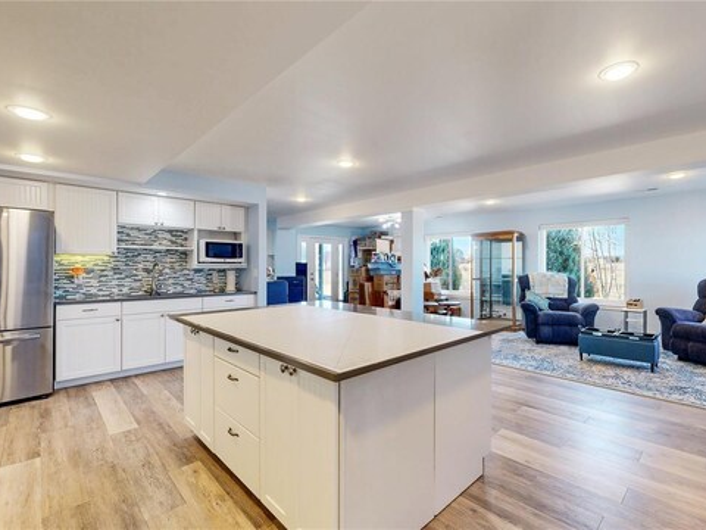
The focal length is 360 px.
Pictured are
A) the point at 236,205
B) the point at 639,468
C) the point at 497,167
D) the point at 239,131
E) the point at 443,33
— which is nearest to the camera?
the point at 443,33

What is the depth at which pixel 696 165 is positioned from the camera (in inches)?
107

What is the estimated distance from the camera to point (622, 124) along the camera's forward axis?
8.31 feet

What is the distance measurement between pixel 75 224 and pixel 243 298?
1.90 meters

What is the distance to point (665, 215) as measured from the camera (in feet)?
16.7

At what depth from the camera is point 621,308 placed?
213 inches

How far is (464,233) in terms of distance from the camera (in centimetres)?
759

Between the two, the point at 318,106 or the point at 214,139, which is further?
the point at 214,139

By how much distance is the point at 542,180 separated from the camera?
11.7ft

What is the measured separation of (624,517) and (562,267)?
5.44m

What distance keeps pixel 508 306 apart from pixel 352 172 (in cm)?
444

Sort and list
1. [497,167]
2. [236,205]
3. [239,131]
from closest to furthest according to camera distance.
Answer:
1. [239,131]
2. [497,167]
3. [236,205]

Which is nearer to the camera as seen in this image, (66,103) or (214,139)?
(66,103)

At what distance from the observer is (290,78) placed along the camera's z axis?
2.11m

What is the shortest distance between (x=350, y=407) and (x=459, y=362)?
31.0 inches

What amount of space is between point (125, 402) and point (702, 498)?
13.9 feet

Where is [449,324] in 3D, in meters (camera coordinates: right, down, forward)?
(0.61, 0.37, 2.18)

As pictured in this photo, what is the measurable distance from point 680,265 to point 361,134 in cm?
539

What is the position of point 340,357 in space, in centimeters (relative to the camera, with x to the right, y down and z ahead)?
(-4, 38, 150)

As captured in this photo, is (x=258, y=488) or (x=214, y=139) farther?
(x=214, y=139)

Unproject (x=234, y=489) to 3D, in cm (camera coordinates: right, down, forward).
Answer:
(-65, 126, 209)

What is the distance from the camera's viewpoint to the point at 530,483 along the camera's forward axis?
6.46 ft

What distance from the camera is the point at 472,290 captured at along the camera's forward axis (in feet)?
23.5
